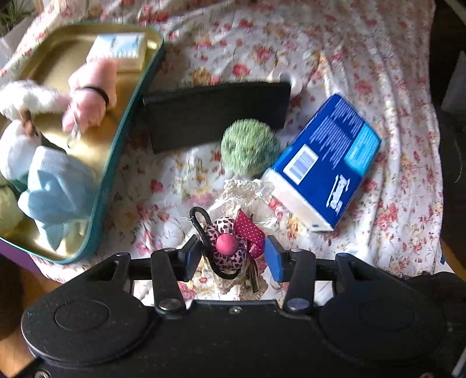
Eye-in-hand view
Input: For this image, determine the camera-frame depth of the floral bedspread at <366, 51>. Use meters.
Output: 0.378 m.
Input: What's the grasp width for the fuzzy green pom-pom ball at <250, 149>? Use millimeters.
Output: 59 mm.
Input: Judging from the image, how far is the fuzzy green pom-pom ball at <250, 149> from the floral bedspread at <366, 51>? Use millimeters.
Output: 459 mm.
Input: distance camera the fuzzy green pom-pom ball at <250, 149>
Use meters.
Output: 0.208 m.
